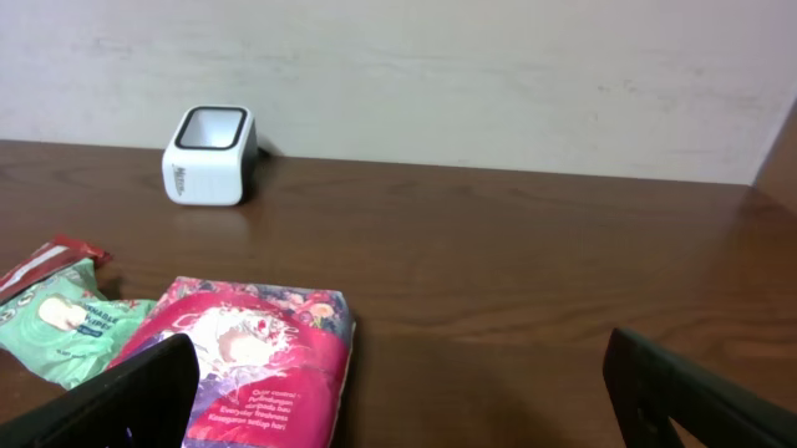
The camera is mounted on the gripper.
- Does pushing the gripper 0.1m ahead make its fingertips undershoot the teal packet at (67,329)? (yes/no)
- yes
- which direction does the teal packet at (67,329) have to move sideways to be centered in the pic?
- right
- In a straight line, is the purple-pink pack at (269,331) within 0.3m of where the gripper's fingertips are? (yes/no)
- yes
